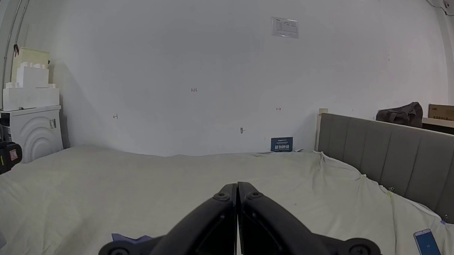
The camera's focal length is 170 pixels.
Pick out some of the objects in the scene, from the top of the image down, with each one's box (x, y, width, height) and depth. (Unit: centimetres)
white paper notice: [272, 17, 27, 21]; 119.8 cm
dark blue sign: [271, 137, 22, 15]; 125.7 cm

